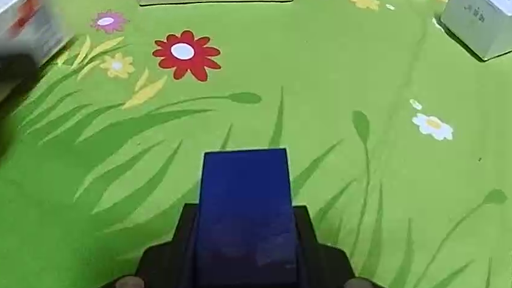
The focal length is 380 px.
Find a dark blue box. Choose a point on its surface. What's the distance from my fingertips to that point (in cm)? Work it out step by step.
Where the fingertips would meet: at (249, 223), depth ≈ 12.9 cm
Dark blue box: at (246, 225), depth ≈ 10.2 cm
Forward = object depth - fingertip depth = 10.2 - 12.9 = -2.7 cm
Right of the fingertips ≈ -0.1 cm
Down from the fingertips ≈ -0.7 cm
Total distance = √(forward² + right² + down²) = √((-2.7)² + (-0.1)² + (-0.7)²) = 2.8 cm
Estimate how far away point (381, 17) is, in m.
0.219
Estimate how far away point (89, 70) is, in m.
0.181
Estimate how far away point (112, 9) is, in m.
0.217
